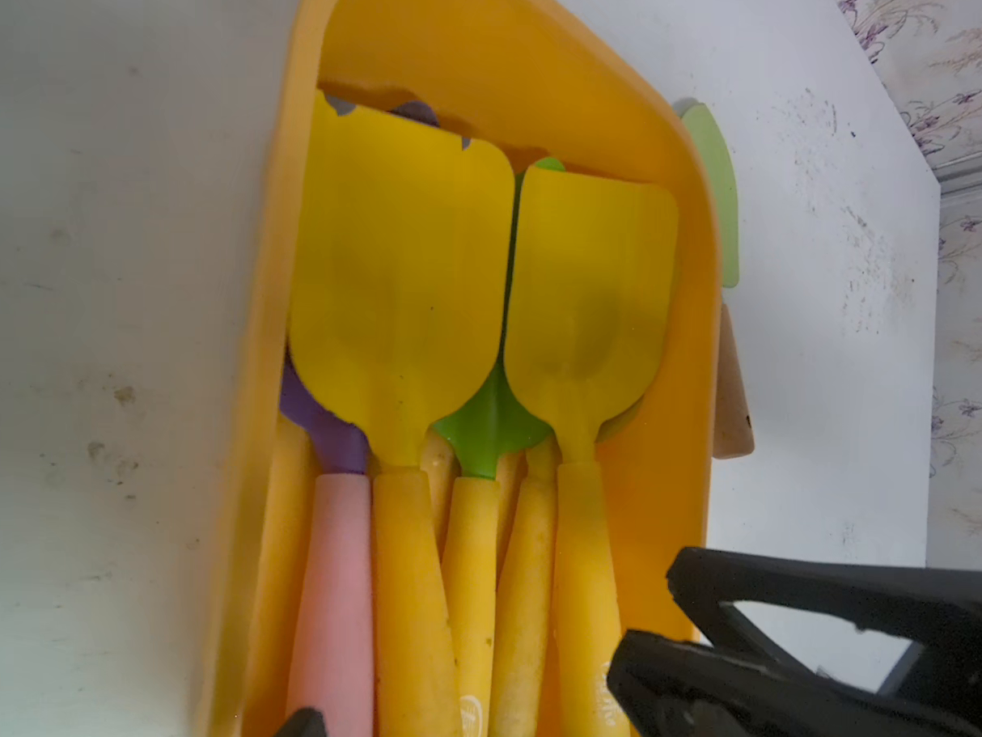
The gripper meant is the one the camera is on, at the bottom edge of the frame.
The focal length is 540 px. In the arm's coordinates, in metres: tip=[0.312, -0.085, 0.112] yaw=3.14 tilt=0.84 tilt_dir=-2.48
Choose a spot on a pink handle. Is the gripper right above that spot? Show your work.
Pink handle: at (335, 621)
Where the gripper would land: (336, 617)
Error right in the picture ≈ 0.000 m
Error up in the picture ≈ -0.001 m
Picture right, in the arm's axes = (cos(yaw), sin(yaw)) = (cos(3.14), sin(3.14)) = (-1.000, 0.002)
Picture up, in the arm's axes = (-sin(yaw), cos(yaw)) = (-0.002, -1.000)
Move = error right × picture right + error up × picture up = 0.000 × (-1.000, 0.002) + (-0.001) × (-0.002, -1.000) = (0.000, 0.001) m
Goal = tip + move = (0.312, -0.085) + (0.000, 0.001) = (0.312, -0.084) m
Length of the move = √(0.000² + 0.001²) = 0.001 m
Lined up (within 0.02 m)? 0.001 < 0.02, so yes
